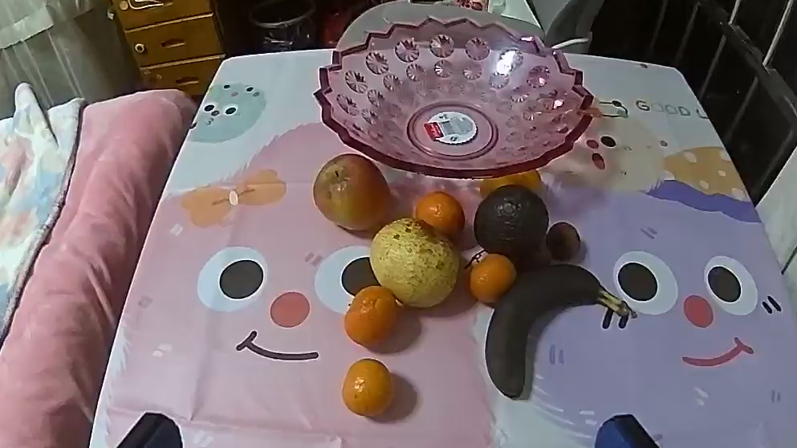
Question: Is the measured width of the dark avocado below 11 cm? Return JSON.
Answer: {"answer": true}

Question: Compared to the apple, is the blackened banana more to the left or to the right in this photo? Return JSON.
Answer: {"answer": "right"}

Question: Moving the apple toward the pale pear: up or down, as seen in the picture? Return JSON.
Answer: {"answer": "down"}

